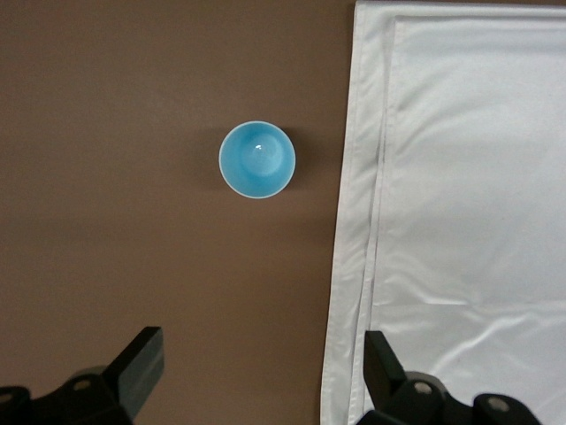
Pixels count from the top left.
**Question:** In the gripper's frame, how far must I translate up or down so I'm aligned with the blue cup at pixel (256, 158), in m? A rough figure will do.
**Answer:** Up 0.11 meters.

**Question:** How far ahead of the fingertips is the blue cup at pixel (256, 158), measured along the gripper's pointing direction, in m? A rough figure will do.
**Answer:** 0.27 meters.

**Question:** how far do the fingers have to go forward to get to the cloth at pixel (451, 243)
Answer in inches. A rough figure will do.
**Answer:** 11 inches.

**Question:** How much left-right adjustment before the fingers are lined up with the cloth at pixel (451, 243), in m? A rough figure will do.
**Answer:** Right 0.23 meters.

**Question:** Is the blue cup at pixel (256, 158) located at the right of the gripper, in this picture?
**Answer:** No.

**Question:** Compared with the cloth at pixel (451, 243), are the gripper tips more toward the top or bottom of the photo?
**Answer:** Bottom.

